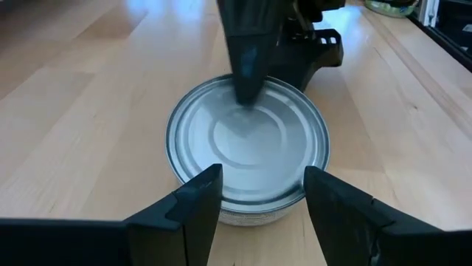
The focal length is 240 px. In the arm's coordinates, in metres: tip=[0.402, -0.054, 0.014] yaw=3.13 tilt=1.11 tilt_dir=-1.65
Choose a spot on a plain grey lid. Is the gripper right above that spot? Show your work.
Plain grey lid: at (247, 140)
Going straight down, the gripper lands at: (259, 179)
Offset right in the picture: about -0.005 m
Offset up in the picture: about 0.021 m
Picture right, in the arm's axes = (cos(yaw), sin(yaw)) = (cos(3.13), sin(3.13)) = (-1.000, 0.012)
Picture up, in the arm's axes = (-sin(yaw), cos(yaw)) = (-0.012, -1.000)
Move = offset right * picture right + offset up * picture up = -0.005 * (-1.000, 0.012) + 0.021 * (-0.012, -1.000) = (0.005, -0.021) m
New position = tip + move = (0.402, -0.054) + (0.005, -0.021) = (0.407, -0.075) m
Length of the move = sqrt(0.005^2 + (-0.021)^2) = 0.022 m
Lined up (within 0.02 m)? 0.022 >= 0.02, so no
